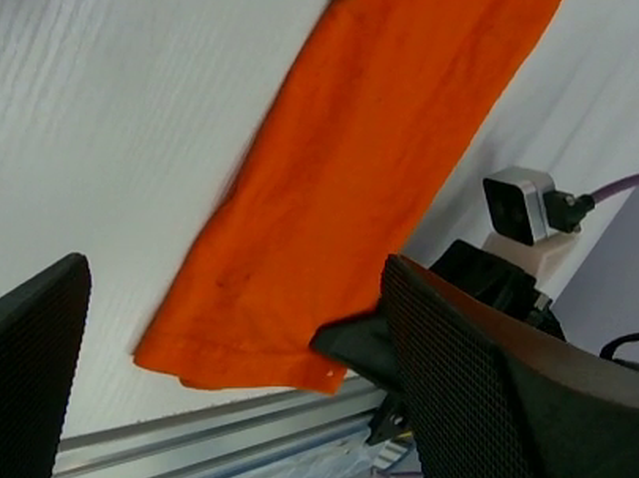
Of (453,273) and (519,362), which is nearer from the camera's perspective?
(519,362)

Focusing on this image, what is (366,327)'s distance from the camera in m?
0.37

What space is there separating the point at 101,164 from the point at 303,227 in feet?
0.38

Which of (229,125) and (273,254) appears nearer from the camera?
(229,125)

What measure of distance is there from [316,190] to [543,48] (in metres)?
0.19

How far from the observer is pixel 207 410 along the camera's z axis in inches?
13.90

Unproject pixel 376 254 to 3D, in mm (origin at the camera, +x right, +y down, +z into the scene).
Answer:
(30, 8, 349)

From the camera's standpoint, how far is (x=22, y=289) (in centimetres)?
11.1

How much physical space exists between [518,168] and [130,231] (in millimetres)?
270

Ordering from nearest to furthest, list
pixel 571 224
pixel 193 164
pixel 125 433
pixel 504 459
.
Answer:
1. pixel 504 459
2. pixel 193 164
3. pixel 125 433
4. pixel 571 224

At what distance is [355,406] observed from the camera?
19.92 inches

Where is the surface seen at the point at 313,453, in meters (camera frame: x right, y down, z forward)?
(-0.006, 0.164, 0.491)

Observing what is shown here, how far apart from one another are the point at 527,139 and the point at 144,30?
32.0 cm

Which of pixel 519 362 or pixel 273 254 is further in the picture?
pixel 273 254

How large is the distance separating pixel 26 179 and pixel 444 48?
0.20m

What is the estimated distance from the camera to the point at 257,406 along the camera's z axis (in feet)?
1.29

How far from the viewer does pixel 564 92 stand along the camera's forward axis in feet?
1.44

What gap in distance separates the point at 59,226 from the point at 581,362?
0.17 meters

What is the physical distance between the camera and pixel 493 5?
0.982ft

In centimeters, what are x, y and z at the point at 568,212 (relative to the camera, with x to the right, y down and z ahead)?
(14.5, -1.7, 38.2)

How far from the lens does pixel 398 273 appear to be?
13.8cm

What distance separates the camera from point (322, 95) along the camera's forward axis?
0.26 meters

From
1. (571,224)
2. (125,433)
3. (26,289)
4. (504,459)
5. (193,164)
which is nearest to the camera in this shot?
(504,459)
